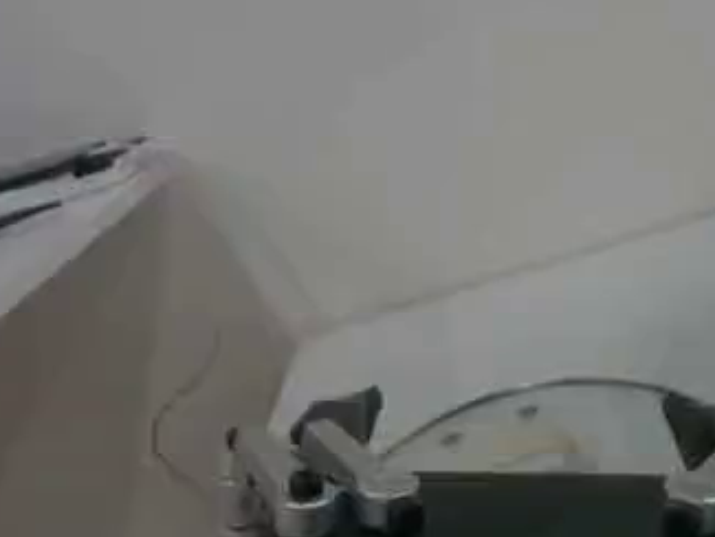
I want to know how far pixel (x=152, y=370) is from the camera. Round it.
Looking through the camera, pixel (x=152, y=370) is about 31 inches away.
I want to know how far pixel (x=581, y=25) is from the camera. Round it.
Looking through the camera, pixel (x=581, y=25) is about 23 inches away.
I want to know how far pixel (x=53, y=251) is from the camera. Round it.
Looking through the camera, pixel (x=53, y=251) is about 20 inches away.
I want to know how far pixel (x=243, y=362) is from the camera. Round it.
Looking through the camera, pixel (x=243, y=362) is about 30 inches away.
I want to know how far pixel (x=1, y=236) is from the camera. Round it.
Looking through the camera, pixel (x=1, y=236) is about 23 inches away.
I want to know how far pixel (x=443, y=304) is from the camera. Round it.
Looking through the camera, pixel (x=443, y=304) is about 27 inches away.
